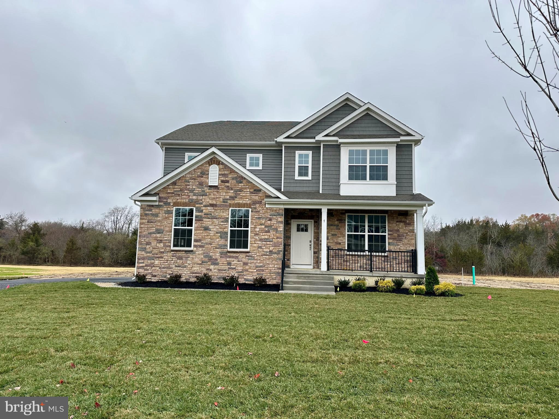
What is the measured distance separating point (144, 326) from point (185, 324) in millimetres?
808

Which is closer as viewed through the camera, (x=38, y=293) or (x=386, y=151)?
(x=38, y=293)

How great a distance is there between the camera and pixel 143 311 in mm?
8273

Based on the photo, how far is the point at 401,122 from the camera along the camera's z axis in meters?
15.0

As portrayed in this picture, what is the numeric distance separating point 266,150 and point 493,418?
1487 centimetres

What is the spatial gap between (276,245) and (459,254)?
20.0 meters

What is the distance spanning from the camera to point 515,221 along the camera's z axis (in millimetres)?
46406

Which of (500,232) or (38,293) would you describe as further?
(500,232)

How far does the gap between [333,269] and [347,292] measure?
191cm

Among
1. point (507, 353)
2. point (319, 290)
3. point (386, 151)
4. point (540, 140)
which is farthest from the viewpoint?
point (386, 151)

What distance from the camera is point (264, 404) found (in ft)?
11.5

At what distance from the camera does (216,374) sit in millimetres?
4277

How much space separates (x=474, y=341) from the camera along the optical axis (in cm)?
601

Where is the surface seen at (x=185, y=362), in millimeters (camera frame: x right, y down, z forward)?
(-1370, 2222, 4719)

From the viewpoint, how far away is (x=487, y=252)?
31328 millimetres

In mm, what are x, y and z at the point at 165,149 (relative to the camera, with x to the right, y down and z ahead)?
(-6092, -3195, 17328)

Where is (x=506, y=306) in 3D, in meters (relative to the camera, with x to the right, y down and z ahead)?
(6.85, 2.92, 9.79)

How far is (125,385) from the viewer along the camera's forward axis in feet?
12.9

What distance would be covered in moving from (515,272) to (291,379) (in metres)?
30.4

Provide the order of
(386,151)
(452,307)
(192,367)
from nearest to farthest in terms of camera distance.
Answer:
(192,367)
(452,307)
(386,151)

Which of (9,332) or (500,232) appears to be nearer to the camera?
(9,332)

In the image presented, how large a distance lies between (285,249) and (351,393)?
1057 centimetres

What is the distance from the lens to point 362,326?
22.9 ft
